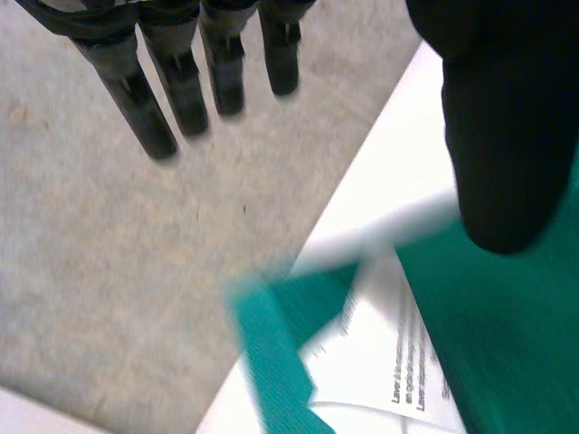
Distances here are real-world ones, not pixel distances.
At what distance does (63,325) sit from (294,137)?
407mm

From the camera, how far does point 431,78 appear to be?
393 millimetres

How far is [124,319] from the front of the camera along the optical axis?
48.6cm

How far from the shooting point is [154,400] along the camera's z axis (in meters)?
0.500

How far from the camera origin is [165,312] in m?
0.494

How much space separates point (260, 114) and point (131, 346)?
37.0cm

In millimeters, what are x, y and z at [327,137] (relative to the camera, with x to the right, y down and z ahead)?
(55, -119, 516)

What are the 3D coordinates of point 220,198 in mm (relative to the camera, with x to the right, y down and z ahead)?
(-98, -30, 497)

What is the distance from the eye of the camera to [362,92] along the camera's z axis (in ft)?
1.707

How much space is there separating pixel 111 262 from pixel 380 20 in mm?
515

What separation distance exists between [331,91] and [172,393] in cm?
49.0

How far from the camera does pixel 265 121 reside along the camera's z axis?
0.501 m

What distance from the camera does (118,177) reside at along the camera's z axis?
47.3 centimetres

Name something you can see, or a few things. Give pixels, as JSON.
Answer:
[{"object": "white care label", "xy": [380, 362]}]

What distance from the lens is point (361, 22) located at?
1.686ft
